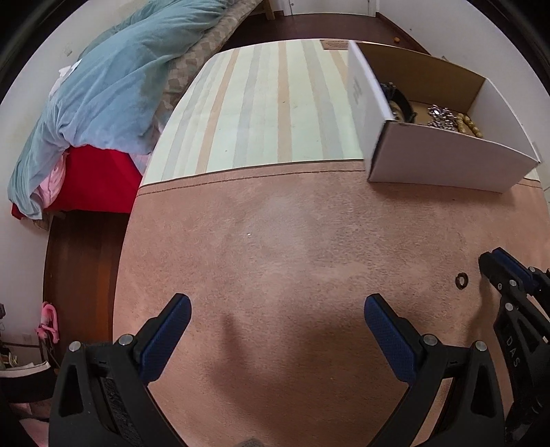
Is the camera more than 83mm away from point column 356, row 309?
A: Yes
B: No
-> A
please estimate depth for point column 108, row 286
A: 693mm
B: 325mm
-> A
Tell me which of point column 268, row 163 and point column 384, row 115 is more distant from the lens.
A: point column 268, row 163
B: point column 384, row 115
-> A
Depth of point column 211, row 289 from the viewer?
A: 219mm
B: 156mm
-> B
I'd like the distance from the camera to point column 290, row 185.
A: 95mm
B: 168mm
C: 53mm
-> B
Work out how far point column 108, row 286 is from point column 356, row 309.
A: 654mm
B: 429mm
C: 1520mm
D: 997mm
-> D
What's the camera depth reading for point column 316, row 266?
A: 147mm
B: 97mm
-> A
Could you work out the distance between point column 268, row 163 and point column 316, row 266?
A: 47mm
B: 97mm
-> B
